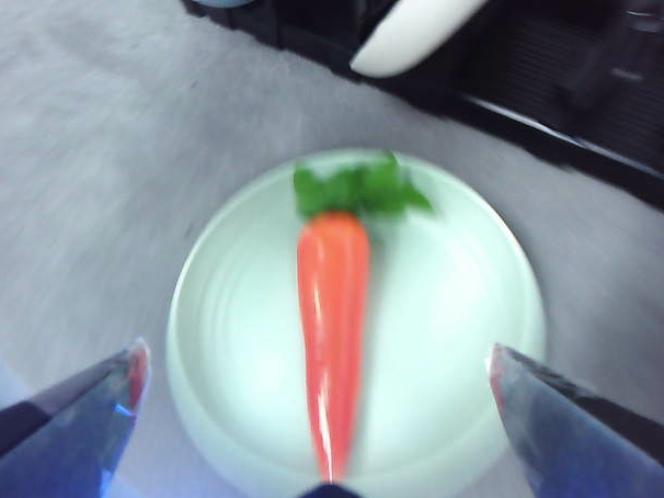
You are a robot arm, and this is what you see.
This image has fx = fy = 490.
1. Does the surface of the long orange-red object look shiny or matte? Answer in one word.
Shiny
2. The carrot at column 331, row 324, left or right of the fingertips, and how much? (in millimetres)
5 to the right
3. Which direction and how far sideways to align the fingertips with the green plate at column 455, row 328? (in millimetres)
75 to the right
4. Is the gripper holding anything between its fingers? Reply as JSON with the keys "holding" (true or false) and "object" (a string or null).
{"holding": false, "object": null}
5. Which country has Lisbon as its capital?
Portugal
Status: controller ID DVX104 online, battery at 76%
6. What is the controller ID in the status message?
DVX104
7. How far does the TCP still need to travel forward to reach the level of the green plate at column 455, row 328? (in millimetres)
129
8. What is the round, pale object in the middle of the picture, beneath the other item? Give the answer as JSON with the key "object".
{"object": "plate"}
